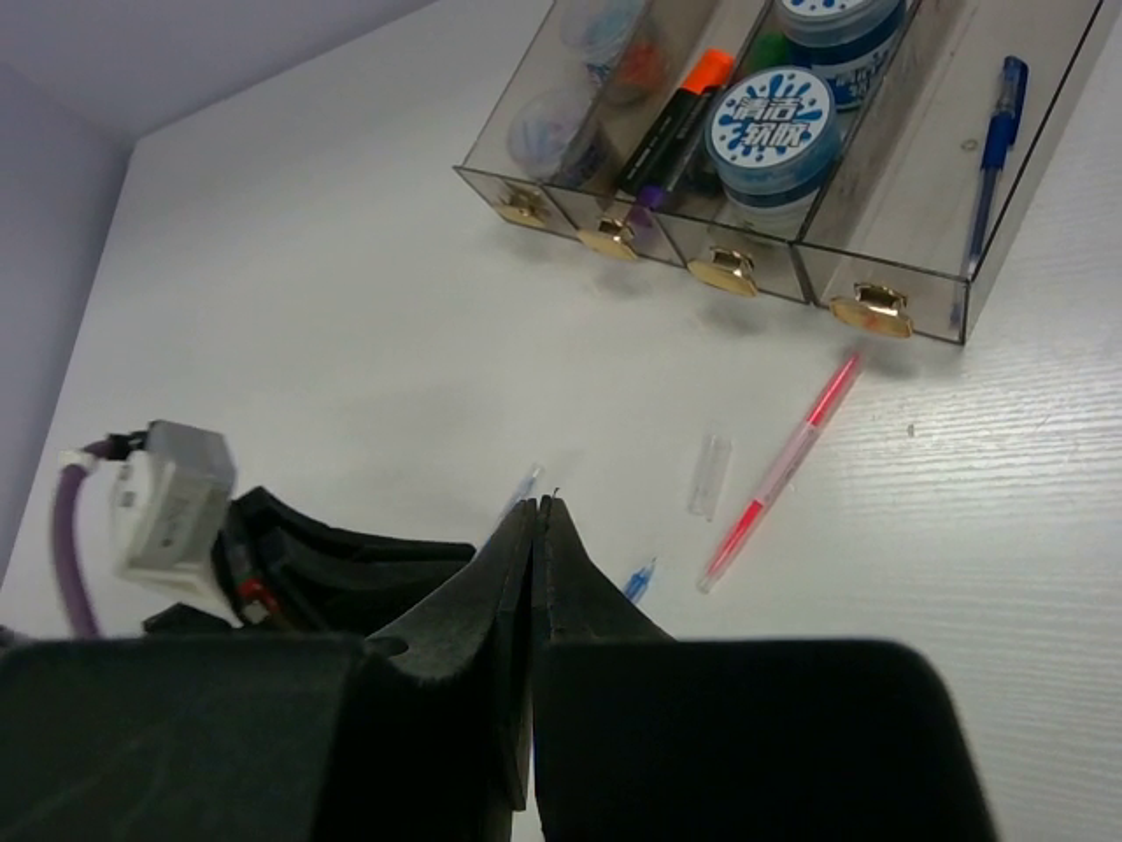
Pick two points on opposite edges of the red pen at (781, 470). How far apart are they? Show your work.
Actual span ≈ 14.6 cm
Edge pixels: (703, 590), (858, 356)
Span in the image = sqrt((858 - 703)^2 + (590 - 356)^2) = 281 px
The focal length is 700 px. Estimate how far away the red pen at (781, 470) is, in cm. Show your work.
Distance = focal length * actual span / span in the image = 700 * 14.6 / 281 = 36.4 cm
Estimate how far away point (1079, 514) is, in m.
0.297
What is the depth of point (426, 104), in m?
0.597
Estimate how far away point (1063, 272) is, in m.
0.330
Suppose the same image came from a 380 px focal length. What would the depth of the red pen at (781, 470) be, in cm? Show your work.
Distance = focal length * actual span / span in the image = 380 * 14.6 / 281 = 19.7 cm
